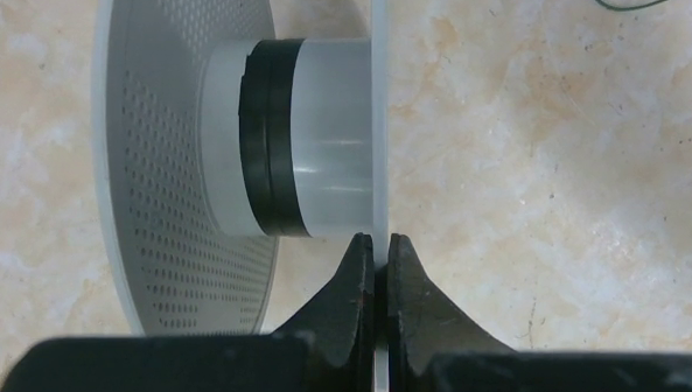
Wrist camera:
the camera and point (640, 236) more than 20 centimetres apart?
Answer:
yes
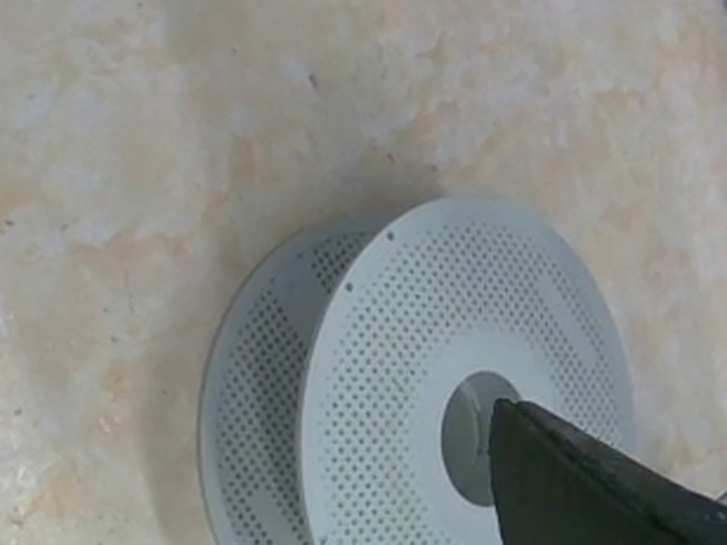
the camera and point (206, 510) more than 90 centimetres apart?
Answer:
no
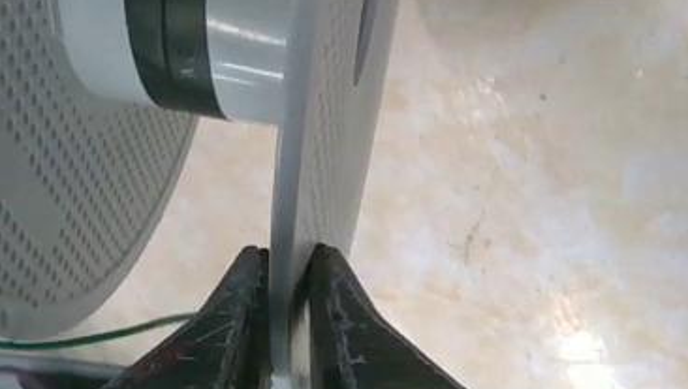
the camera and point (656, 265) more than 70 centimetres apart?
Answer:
no
